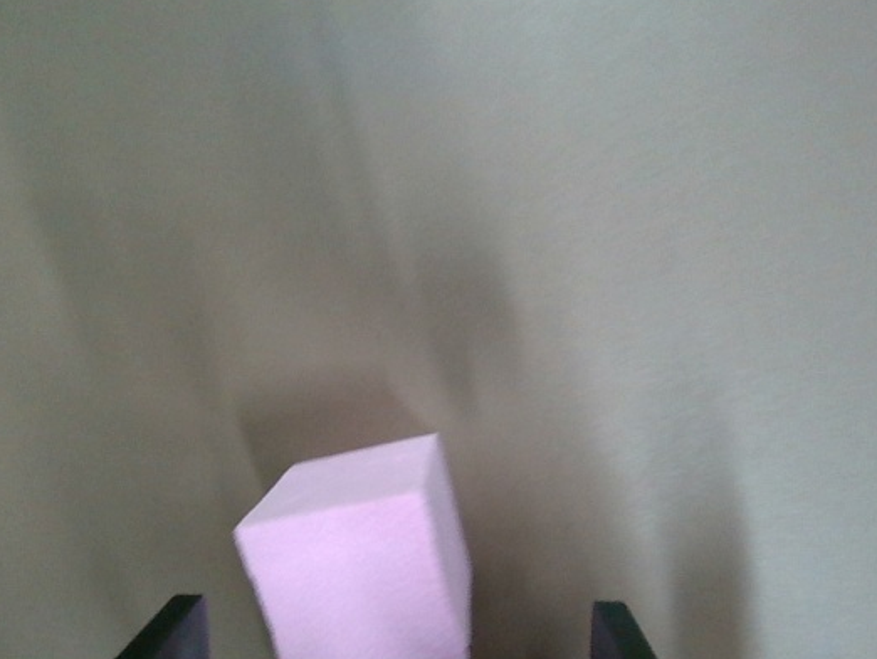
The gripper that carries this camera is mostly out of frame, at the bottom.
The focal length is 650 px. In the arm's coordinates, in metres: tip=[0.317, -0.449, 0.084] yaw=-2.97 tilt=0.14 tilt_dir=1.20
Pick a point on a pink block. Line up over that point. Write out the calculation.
Pink block: at (357, 567)
Spot straight below the gripper: (415, 574)
Gap right in the image ≈ -0.018 m
Gap up in the image ≈ 0.002 m
Image right, in the arm's axes = (cos(yaw), sin(yaw)) = (cos(-2.97), sin(-2.97)) = (-0.985, -0.171)
Image up, in the arm's axes = (-sin(yaw), cos(yaw)) = (0.171, -0.985)
Move = gap right · image right + gap up · image up = -0.018 · (-0.985, -0.171) + 0.002 · (0.171, -0.985) = (0.018, 0.001) m
Target = tip + move = (0.317, -0.449) + (0.018, 0.001) = (0.335, -0.448) m
Distance to move = √(0.018² + 0.001²) = 0.018 m
Lined up already (within 0.02 m)? 0.018 < 0.02, so yes
